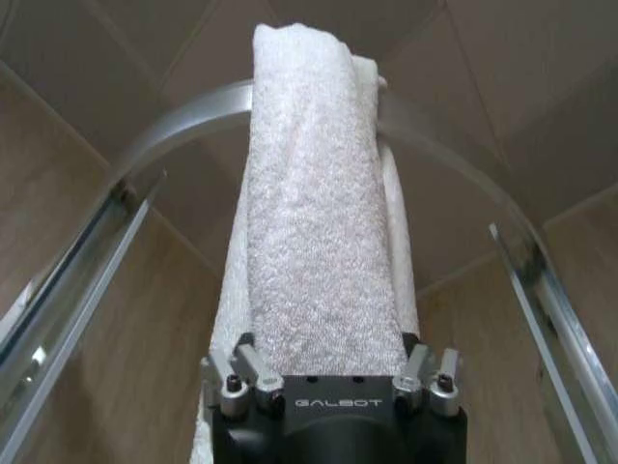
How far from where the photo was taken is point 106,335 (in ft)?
2.527

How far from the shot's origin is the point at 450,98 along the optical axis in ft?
2.431

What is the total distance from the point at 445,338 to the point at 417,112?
70.4cm

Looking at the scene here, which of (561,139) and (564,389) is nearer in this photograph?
(564,389)

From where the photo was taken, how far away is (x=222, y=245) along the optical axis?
102.7cm

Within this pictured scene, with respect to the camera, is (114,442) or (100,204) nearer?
(100,204)

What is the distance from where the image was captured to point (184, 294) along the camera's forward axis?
98.2 cm

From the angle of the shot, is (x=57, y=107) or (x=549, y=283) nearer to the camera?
(x=549, y=283)

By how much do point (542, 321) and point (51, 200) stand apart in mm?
1023

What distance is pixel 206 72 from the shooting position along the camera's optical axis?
0.751 metres

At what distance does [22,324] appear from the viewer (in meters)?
0.332

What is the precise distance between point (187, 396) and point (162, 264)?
304 mm

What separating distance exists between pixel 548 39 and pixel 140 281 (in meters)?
1.090

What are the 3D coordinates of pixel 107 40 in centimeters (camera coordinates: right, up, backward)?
(-48.0, 34.1, -73.1)

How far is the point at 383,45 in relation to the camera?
694 millimetres

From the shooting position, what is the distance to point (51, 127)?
82.9cm

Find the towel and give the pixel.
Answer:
(319,222)

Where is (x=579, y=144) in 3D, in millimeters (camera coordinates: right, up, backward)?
(658, 166, -772)
